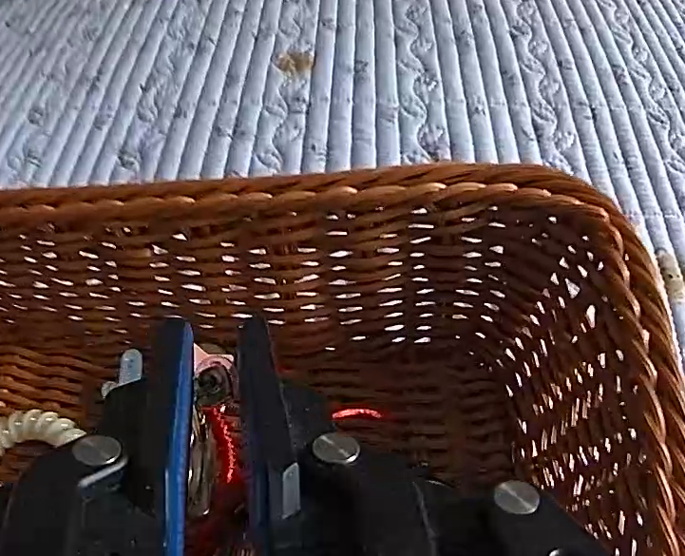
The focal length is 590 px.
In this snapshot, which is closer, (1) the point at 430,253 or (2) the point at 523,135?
(1) the point at 430,253

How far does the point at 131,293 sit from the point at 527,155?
0.177 m

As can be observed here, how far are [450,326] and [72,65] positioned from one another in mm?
255

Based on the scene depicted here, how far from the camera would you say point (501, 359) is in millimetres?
189

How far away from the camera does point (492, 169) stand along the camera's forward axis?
16.1 centimetres

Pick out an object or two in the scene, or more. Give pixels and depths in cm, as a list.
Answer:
- wicker basket (636,316): 13.7 cm

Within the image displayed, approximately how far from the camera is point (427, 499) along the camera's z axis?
0.264 feet

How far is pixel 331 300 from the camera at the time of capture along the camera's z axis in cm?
18.0

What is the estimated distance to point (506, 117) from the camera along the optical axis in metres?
0.262

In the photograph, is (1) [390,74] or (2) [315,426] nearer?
(2) [315,426]

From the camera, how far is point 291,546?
0.074 meters

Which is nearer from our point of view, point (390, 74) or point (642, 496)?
point (642, 496)

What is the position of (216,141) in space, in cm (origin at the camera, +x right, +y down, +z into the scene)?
(-5.8, -6.3, 25.9)

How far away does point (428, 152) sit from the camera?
252mm

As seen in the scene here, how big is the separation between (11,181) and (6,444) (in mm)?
146

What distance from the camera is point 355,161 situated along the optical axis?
0.819ft

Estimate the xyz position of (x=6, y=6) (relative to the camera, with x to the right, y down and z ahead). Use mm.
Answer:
(-239, -194, 337)

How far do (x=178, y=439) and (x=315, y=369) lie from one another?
0.108 m
